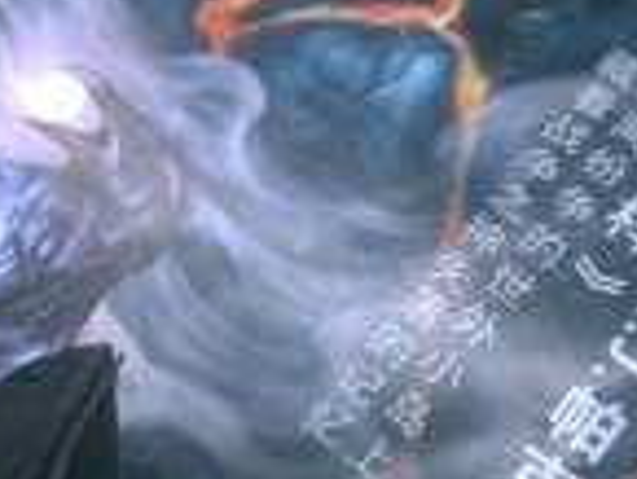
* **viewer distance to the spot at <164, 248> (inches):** 4.6
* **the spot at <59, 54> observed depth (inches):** 5.1
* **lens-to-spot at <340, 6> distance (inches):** 5.1
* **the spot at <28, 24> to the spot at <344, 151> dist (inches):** 1.8
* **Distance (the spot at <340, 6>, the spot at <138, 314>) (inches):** 2.0
